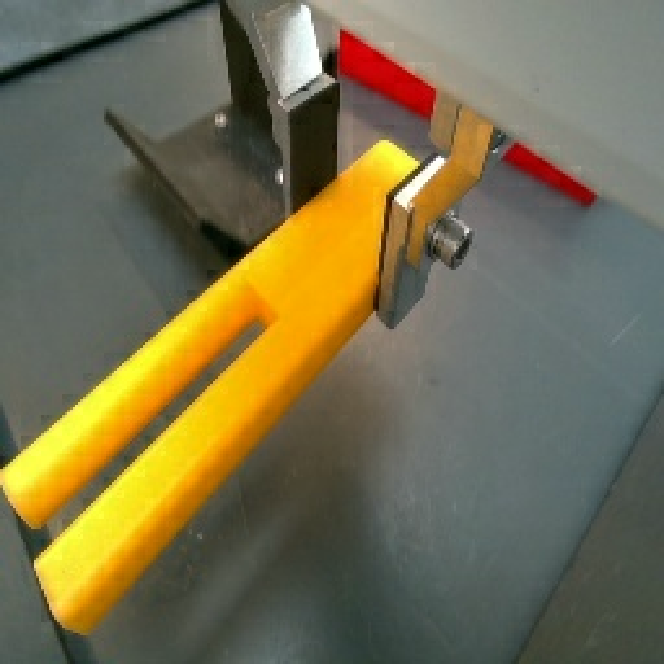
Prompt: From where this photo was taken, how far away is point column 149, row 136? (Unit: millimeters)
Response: Approx. 326 mm.

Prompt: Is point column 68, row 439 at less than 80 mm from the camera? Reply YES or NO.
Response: NO.

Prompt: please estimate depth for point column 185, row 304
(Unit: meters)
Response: Approx. 0.239 m.

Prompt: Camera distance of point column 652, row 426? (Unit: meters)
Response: Approx. 0.189 m.

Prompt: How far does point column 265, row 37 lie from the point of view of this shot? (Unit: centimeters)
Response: Approx. 11.7 cm.

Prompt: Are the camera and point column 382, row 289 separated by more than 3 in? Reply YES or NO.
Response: YES.

